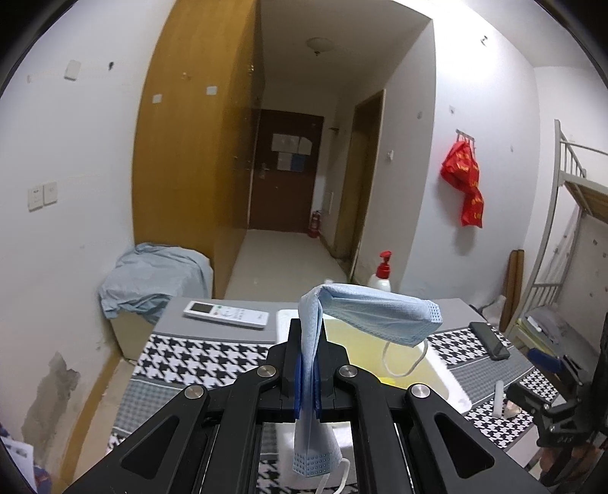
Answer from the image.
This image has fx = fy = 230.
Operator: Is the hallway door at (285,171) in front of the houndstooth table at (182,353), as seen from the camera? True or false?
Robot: False
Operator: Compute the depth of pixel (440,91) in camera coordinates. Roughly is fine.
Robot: About 103 centimeters
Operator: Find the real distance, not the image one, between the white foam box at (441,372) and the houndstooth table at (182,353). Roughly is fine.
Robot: About 41 centimeters
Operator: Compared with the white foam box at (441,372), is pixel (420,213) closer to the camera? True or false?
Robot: False
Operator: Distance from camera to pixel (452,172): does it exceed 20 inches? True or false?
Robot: True
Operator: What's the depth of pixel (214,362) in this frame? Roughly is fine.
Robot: About 37 centimeters
